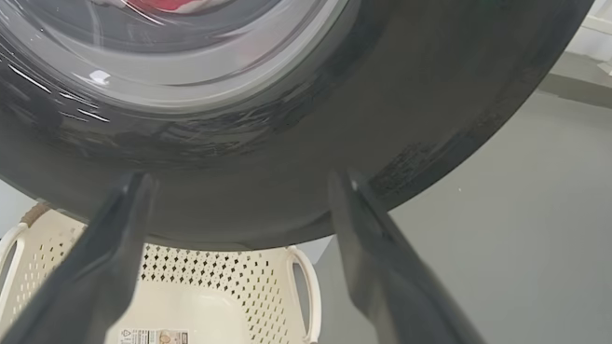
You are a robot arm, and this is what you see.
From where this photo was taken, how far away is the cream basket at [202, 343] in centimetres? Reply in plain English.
51.8 centimetres from the camera.
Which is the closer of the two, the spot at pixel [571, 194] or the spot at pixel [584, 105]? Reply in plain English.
The spot at pixel [571, 194] is closer.
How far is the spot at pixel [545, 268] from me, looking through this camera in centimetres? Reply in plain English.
Somewhere near 89.6 centimetres.
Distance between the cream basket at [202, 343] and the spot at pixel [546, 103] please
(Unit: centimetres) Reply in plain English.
Looks like 130.1 centimetres.
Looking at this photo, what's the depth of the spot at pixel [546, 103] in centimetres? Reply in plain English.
Close to 143.8 centimetres.
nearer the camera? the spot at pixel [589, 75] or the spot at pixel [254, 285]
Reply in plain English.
The spot at pixel [254, 285] is the nearer one.
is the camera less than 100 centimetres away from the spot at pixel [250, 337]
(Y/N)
Y
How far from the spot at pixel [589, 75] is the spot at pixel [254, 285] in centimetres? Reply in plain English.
About 136.3 centimetres.
